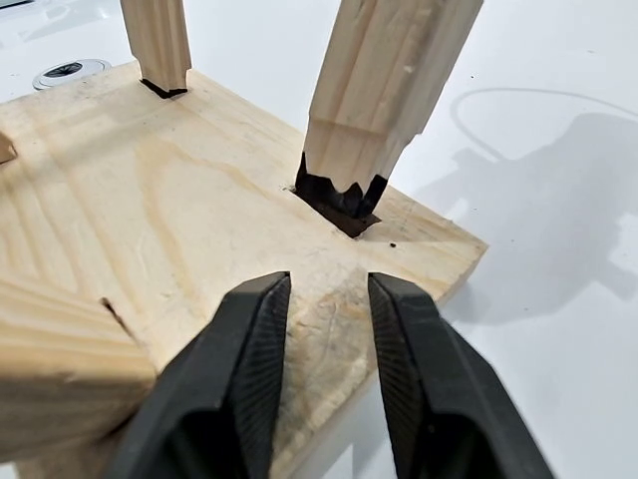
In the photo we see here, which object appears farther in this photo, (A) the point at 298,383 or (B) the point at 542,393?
(B) the point at 542,393

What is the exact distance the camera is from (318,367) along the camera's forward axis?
0.09 m

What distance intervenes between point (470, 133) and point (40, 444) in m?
0.26

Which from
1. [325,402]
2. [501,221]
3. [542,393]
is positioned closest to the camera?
[325,402]

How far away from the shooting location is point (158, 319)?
10.0 centimetres

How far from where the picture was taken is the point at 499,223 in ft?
0.54

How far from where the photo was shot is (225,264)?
11.5cm

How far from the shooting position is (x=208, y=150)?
0.16 m

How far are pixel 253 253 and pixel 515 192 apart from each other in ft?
0.52

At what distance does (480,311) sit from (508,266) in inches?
1.26

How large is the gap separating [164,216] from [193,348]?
8.8 cm

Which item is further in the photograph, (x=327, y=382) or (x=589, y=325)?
(x=589, y=325)

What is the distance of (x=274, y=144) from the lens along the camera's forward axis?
167mm

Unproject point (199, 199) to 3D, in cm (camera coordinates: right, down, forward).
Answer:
(-5.7, -2.8, 13.8)

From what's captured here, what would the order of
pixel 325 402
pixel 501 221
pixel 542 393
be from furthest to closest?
pixel 501 221
pixel 542 393
pixel 325 402

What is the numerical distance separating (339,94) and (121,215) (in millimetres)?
104

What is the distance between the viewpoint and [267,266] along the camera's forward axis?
11.5 centimetres

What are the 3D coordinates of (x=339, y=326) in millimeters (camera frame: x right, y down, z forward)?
(5, 22, 101)

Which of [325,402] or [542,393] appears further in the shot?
[542,393]

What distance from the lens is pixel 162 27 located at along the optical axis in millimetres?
170

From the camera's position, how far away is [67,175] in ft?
0.48

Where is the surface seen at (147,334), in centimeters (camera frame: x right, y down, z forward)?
(-5.7, 2.3, 9.7)

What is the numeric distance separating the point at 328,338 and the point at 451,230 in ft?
0.24
